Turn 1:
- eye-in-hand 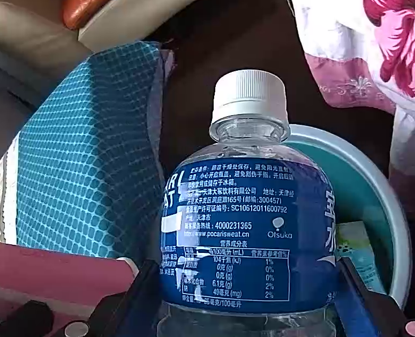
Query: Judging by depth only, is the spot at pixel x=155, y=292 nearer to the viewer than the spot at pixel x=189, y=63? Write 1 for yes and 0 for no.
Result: 1
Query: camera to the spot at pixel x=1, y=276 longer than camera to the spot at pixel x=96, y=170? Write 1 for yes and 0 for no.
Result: 0
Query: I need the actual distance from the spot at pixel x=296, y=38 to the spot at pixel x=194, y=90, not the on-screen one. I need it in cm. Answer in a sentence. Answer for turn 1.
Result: As the crow flies, the spot at pixel x=296, y=38 to the spot at pixel x=194, y=90 is 38.1 cm.
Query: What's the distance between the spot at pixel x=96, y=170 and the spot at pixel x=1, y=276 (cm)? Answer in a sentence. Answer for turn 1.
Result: Measured in 3D, the distance from the spot at pixel x=96, y=170 to the spot at pixel x=1, y=276 is 19.3 cm.
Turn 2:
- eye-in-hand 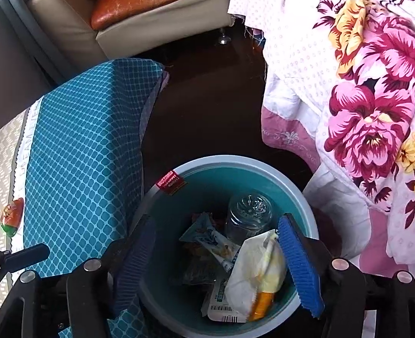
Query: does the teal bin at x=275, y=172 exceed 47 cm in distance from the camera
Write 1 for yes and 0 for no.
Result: 0
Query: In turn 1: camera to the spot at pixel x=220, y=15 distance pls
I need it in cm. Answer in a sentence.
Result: The spot at pixel x=220, y=15 sits 117.3 cm from the camera.
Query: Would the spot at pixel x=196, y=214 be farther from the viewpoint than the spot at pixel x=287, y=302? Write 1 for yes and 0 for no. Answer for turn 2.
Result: 1
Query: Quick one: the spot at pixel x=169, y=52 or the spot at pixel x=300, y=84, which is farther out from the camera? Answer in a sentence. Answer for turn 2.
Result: As for the spot at pixel x=300, y=84 and the spot at pixel x=169, y=52, the farther away is the spot at pixel x=169, y=52.
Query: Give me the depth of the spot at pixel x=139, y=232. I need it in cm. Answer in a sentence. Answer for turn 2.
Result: The distance between the lens and the spot at pixel x=139, y=232 is 10.3 cm.
